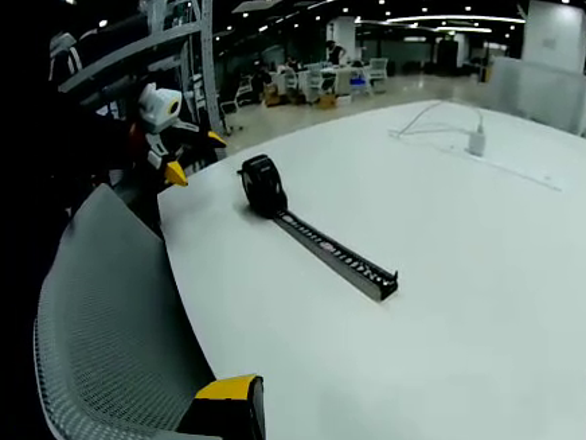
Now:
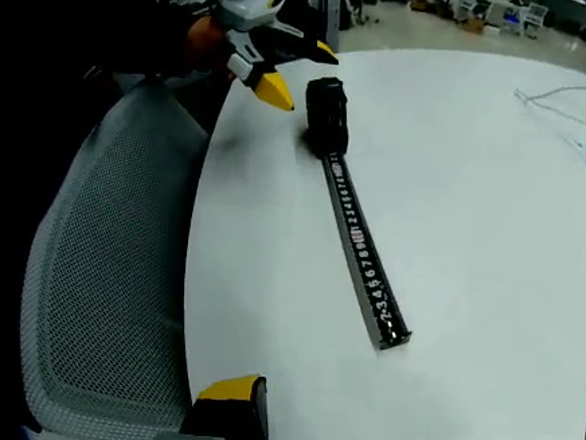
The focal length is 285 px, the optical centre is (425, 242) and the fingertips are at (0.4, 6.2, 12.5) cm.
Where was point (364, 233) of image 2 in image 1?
[332, 243]
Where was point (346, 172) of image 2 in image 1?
[295, 218]
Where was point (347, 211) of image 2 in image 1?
[311, 237]
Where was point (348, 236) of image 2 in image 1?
[321, 249]
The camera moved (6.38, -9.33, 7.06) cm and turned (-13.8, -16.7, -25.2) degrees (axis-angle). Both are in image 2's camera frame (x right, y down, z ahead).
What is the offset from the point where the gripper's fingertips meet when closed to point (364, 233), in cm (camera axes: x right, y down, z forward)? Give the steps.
Same point in image 1: (332, 243)
Lens distortion: small
With the camera's turn undone = (332, 243) rotated by (13.8, 16.7, 25.2) degrees = (437, 154)
Disparity in y = 154 − 233 = -79 px
Pixels from centre = 154 − 242 = -88 px
Depth = (focal length × move down − pixels from centre × move ahead) / disparity = (285 × (-9.33) − (-88) × 7.06) / (-79) = (-2659.05 − (-621.28)) / (-79) = -2037.77 / (-79) = 25.8 cm
Right of the camera = (x − centre x) × depth / focal length = (364 − 425) × 25.8 / 285 = -5.5 cm
Down from the camera = (y − centre y) × depth / focal length = (233 − 242) × 25.8 / 285 = -0.8 cm
Offset = (right, down, depth) − fingertips = (-5.5, -0.8, 25.8) − (0.4, 6.2, 12.5) = (-5.9, -7.0, 13.3) cm
Between the fingers? no
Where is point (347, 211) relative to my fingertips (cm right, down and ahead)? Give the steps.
Same point in image 1: (311, 237)
Lens distortion: too large to triangulate
Depth ≈ 26.7 cm
Right of the camera ≈ -7.6 cm
Down from the camera ≈ -2.9 cm
Offset = (right, down, depth) − fingertips = (-7.6, -2.9, 26.7) − (0.4, 6.2, 12.5) = (-8.0, -9.1, 14.2) cm
Between the fingers? no
